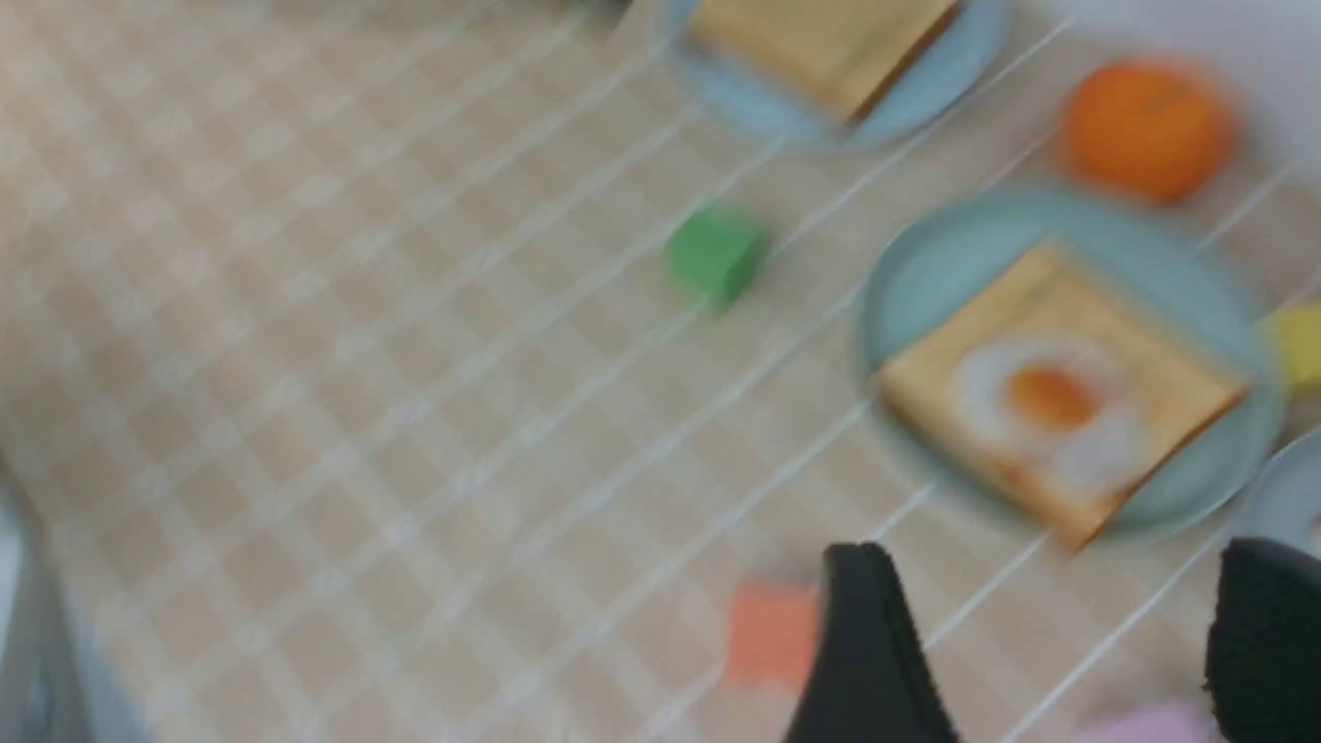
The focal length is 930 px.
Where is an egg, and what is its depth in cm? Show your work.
Pixel: (1048, 409)
Opposite edges: (960, 415), (1140, 415)
Apparent size = 1140 − 960 = 180 px
Actual size ≈ 7.6 cm
Depth = focal length × actual size ÷ apparent size = 930 × 7.6 ÷ 180 = 39.3 cm
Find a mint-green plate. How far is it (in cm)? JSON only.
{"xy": [965, 240], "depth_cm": 47.9}
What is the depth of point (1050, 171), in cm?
49.7
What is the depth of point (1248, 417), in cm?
42.1
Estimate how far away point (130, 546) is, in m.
0.437
